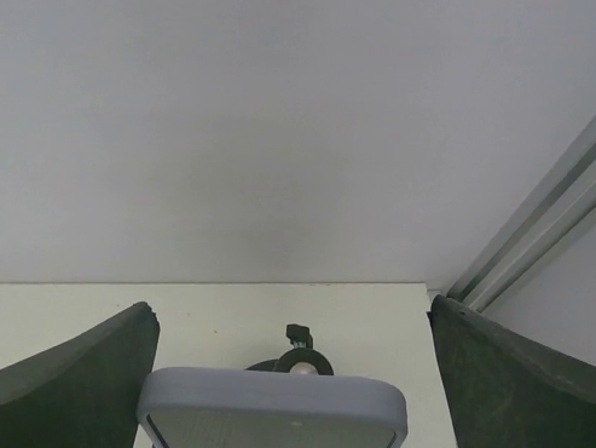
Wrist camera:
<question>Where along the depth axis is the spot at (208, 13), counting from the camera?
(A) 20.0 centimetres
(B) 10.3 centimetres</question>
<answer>A</answer>
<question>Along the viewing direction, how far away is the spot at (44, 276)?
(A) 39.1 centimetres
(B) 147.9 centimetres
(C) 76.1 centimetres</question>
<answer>A</answer>
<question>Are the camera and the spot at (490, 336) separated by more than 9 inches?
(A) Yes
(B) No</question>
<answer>B</answer>
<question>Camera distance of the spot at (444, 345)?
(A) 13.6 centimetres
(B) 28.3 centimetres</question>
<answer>A</answer>
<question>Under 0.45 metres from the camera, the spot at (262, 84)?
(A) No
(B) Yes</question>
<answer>B</answer>
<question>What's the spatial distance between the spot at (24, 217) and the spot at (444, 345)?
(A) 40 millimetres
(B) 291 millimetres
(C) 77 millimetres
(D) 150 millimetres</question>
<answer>B</answer>
